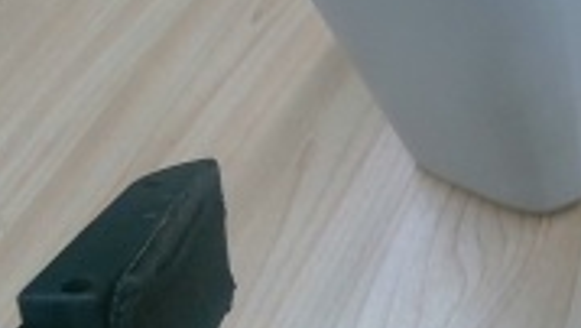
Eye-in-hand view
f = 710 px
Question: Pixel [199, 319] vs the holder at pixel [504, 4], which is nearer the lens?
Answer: pixel [199, 319]

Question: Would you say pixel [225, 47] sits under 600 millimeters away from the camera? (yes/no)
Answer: yes

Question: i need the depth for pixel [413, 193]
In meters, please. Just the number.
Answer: 0.231

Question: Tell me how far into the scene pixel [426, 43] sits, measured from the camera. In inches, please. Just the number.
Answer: 6.1

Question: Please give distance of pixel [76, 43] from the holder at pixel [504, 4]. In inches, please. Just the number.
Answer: 10.3

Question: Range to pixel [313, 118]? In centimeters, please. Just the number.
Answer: 26.8

